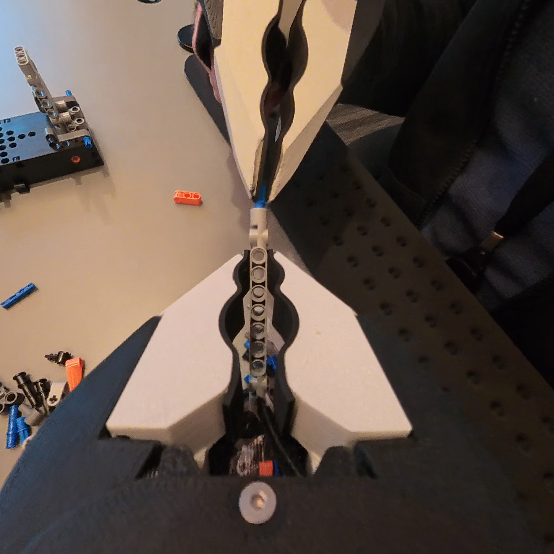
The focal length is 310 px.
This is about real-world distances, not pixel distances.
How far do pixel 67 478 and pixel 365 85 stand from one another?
34.6 cm

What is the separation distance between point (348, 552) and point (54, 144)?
0.305m

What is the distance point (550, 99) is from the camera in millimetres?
204

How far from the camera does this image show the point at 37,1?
39.4cm

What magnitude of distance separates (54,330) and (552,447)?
32.9 cm

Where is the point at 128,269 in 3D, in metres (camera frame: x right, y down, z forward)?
(-0.117, -0.005, 0.234)

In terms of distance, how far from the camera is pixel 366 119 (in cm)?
153.2

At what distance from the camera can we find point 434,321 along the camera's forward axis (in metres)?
0.224

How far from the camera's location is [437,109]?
0.266 metres

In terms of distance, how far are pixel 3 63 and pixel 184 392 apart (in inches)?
18.18

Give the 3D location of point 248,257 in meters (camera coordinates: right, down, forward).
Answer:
(-0.013, -0.008, 0.128)

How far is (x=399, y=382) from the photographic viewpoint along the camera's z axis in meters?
0.075

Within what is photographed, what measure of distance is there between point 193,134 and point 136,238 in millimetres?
133

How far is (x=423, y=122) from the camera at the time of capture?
0.278 metres

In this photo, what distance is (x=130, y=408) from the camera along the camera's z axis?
65 millimetres

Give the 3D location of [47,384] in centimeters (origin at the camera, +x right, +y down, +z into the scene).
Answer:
(-14.8, 6.9, 18.7)

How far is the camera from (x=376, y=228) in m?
0.257

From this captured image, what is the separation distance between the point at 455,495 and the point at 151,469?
0.181 feet
